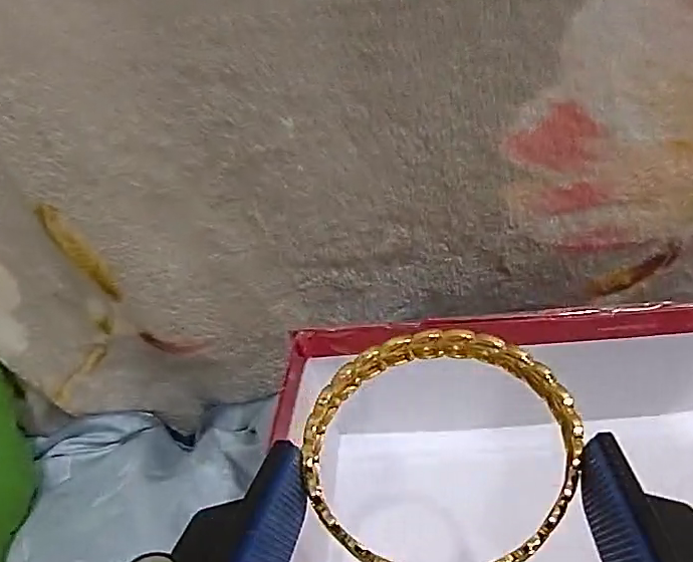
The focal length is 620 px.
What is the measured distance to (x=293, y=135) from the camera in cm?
25.9

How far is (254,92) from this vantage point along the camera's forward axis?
0.244 meters

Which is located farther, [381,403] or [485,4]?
[381,403]

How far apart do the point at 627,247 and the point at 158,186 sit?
0.758 ft

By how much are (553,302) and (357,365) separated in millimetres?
216

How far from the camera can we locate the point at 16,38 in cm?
22.1

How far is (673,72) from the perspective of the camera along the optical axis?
8.55 inches

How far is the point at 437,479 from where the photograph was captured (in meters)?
0.321

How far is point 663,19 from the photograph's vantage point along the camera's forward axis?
20.1cm

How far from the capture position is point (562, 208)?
0.909ft

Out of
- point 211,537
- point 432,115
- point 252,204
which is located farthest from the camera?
point 252,204

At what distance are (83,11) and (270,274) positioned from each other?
159 millimetres

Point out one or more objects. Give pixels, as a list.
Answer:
- gold bangle (337, 397)

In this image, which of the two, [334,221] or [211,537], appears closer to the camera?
[211,537]

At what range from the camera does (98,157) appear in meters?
0.262

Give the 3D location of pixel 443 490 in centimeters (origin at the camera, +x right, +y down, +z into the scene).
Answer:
(5.0, 11.3, 31.6)

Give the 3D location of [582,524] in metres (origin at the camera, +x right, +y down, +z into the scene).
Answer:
(0.117, 0.125, 0.282)

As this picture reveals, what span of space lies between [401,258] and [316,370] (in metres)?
0.070
